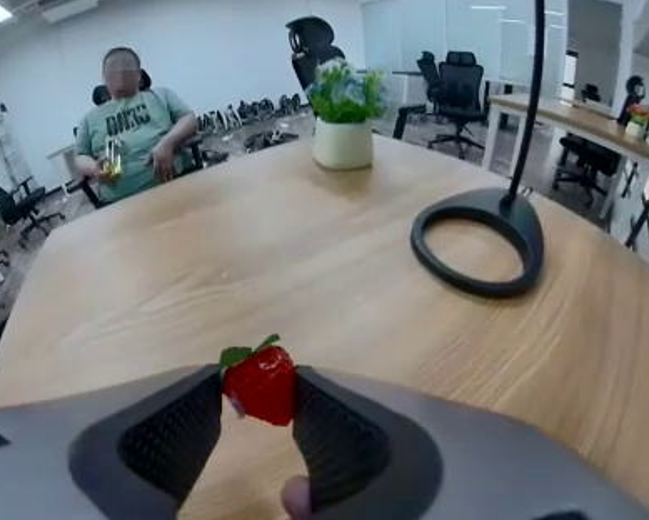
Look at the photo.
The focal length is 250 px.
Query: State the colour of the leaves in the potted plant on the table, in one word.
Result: Green
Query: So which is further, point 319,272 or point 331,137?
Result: point 331,137
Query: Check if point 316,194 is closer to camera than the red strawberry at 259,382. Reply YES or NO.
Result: NO
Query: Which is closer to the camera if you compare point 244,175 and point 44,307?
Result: point 44,307
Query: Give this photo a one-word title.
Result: Strawberry
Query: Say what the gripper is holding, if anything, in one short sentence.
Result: The gripper is holding a red strawberry with green leaves.
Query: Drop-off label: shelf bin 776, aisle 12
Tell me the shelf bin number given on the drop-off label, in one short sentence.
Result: The shelf bin number is 776.
